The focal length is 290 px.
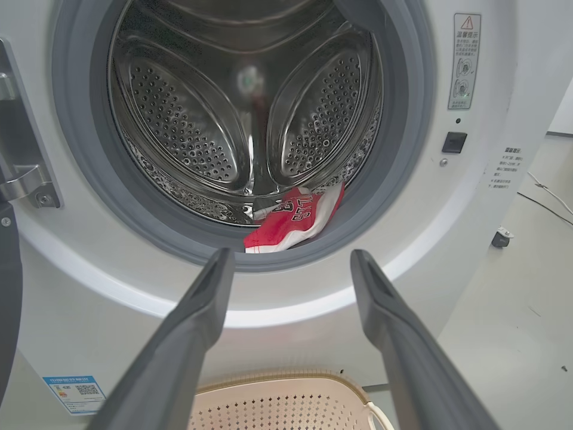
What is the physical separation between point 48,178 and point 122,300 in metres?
0.14

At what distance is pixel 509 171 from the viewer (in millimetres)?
278

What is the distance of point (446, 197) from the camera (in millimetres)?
305

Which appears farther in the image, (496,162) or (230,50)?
(230,50)

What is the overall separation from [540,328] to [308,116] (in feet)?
2.43

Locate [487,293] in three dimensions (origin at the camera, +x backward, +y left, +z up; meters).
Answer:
(-0.750, -0.538, -0.211)

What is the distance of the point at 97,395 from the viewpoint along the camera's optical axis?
386 millimetres

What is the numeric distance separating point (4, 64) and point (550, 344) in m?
0.99

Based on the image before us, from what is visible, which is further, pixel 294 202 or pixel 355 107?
pixel 355 107

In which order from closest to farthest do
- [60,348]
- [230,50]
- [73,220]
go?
[73,220], [60,348], [230,50]

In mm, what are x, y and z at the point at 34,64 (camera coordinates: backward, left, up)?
(-200, 179, 107)

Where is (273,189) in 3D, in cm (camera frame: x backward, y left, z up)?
(-62.5, 2.8, 5.3)

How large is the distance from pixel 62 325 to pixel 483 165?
0.46m

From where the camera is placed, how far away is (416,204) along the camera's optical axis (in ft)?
1.01

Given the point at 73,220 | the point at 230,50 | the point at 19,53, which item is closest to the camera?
the point at 19,53

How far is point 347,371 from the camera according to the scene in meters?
0.44

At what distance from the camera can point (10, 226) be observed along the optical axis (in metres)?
0.21

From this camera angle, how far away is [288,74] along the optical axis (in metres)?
0.50

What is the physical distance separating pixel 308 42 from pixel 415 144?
1.049ft

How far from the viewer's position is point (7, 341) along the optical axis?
21.9 cm

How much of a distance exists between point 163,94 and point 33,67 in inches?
13.06

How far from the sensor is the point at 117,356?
347mm

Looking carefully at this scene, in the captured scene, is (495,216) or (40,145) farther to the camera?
(495,216)
